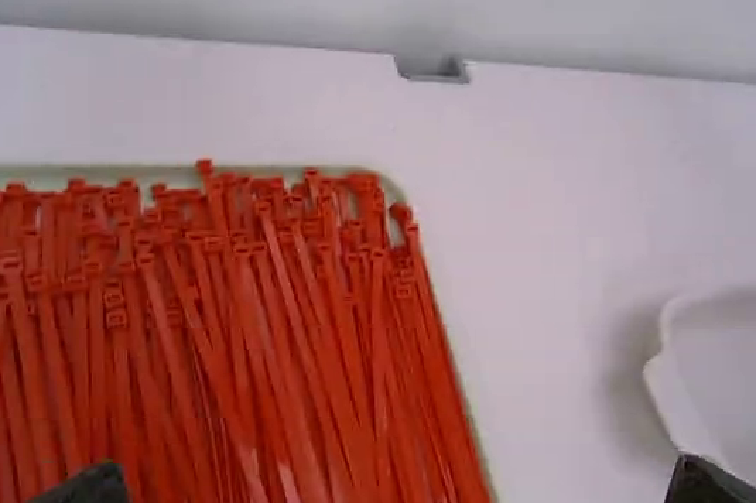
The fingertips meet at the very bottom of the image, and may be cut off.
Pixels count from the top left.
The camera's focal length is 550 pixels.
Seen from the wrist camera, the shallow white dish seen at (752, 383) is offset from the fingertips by 25.6 centimetres right.
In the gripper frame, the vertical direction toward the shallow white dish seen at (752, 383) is down.
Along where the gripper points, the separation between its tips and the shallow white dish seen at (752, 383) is 25.4 centimetres.
